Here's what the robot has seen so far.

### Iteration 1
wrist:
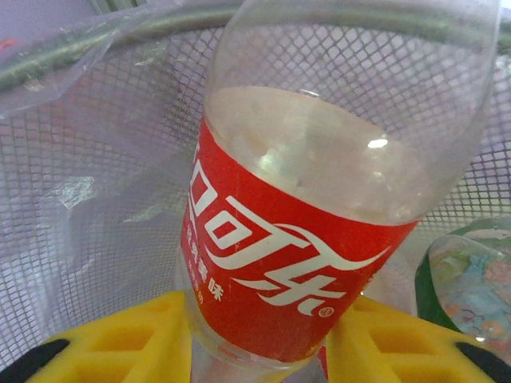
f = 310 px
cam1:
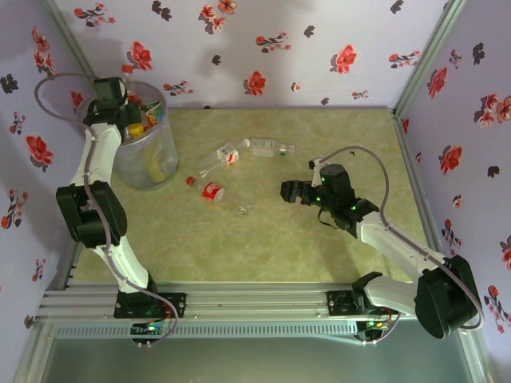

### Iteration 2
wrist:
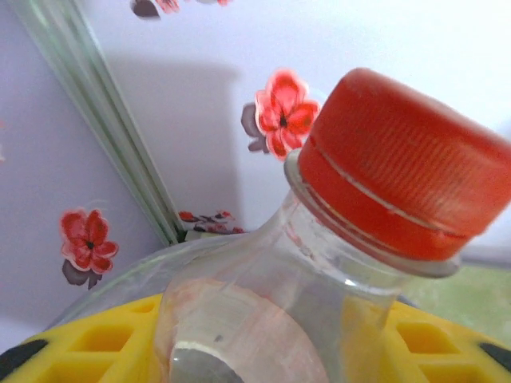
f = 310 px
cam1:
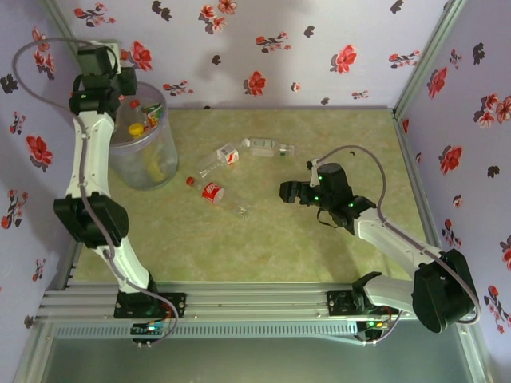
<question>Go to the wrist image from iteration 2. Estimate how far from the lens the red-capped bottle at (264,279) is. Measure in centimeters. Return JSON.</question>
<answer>{"answer_cm": 6.9}</answer>
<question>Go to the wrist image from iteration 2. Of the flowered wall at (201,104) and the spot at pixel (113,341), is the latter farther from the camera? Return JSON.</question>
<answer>{"answer": false}</answer>
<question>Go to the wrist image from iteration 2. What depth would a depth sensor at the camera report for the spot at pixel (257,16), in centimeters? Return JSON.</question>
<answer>{"answer_cm": 27.0}</answer>
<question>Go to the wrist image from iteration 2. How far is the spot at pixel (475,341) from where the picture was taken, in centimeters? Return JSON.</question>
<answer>{"answer_cm": 6.1}</answer>
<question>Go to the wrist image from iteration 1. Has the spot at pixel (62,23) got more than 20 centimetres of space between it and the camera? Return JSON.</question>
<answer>{"answer": true}</answer>
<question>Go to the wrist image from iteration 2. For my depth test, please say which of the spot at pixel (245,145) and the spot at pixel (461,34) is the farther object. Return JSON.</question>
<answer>{"answer": "spot at pixel (245,145)"}</answer>
